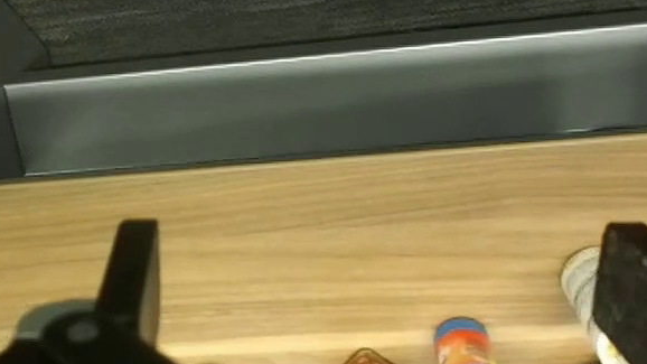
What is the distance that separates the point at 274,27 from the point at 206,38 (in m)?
0.14

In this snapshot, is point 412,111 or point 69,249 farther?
point 412,111

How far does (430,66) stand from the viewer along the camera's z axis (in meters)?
1.25

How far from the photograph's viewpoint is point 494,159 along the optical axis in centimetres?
48.5

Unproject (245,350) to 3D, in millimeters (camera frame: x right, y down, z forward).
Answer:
(-52, 109, 537)

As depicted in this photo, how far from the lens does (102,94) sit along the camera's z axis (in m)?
1.28

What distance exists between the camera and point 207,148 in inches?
51.12

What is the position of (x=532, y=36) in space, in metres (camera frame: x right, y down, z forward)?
(0.302, -0.215, 1.237)

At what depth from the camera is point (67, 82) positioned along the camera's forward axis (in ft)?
4.16

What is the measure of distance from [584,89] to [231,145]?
0.53 m

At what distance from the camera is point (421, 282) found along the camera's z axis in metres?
0.52

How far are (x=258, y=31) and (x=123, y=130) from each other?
39.9 cm

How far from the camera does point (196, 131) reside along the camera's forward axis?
1.29 m

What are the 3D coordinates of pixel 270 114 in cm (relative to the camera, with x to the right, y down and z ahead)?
(-8.5, -10.5, 127.8)

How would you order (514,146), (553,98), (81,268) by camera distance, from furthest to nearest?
(553,98) > (81,268) > (514,146)

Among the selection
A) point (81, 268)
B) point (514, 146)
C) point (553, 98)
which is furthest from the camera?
point (553, 98)

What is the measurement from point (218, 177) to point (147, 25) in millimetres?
1160

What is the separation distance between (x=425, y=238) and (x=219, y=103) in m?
0.81

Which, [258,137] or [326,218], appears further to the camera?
[258,137]

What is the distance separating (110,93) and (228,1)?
1.245 feet

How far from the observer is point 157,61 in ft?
4.42

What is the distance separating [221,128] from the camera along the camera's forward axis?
128.7cm

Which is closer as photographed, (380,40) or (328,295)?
(328,295)
